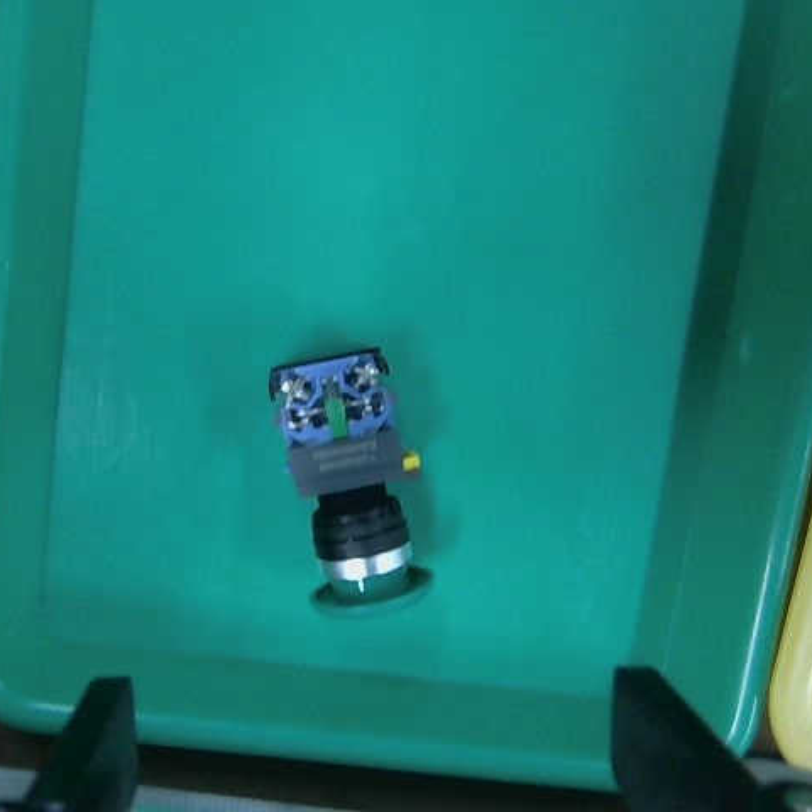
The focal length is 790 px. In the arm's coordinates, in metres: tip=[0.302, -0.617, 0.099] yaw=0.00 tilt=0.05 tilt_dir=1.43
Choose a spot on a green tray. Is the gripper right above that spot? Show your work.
Green tray: pixel (570, 207)
Going straight down, the gripper lands at: (349, 587)
Error right in the image ≈ 0.072 m
Error up in the image ≈ 0.113 m
Image right, in the arm's axes = (cos(yaw), sin(yaw)) = (cos(0.00), sin(0.00)) = (1.000, 0.000)
Image up, in the arm's axes = (-sin(yaw), cos(yaw)) = (0.000, 1.000)
Move = error right * image right + error up * image up = 0.072 * (1.000, 0.000) + 0.113 * (0.000, 1.000) = (0.072, 0.113) m
Target = tip + move = (0.302, -0.617) + (0.072, 0.113) = (0.374, -0.504) m
Distance to move = sqrt(0.072^2 + 0.113^2) = 0.134 m
Lined up (within 0.02 m)? 0.134 >= 0.02, so no
